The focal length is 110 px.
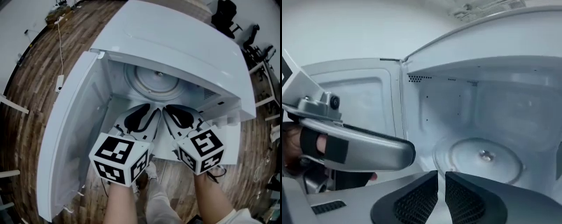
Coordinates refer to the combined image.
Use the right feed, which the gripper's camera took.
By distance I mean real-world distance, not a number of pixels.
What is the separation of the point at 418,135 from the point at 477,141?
0.566 ft

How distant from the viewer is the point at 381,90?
219 mm

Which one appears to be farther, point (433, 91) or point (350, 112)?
point (433, 91)

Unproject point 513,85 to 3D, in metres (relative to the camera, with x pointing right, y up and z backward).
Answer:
(0.249, 0.080, -0.224)

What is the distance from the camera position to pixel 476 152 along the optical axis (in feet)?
0.759

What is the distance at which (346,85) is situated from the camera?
0.616 feet

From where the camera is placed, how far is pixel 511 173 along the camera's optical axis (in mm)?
145

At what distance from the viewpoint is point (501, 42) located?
5.1 cm

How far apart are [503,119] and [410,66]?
31.5 cm

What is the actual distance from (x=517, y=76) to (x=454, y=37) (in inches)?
8.59

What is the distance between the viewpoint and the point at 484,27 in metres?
0.059

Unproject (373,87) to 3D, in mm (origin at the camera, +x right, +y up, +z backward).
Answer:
(-99, 50, -211)

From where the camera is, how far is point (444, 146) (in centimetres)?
27.0

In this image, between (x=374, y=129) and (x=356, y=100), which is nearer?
(x=356, y=100)

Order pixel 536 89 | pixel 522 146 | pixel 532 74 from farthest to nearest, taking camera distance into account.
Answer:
pixel 522 146 → pixel 536 89 → pixel 532 74

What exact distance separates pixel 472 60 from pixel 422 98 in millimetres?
193

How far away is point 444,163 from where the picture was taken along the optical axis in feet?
0.688
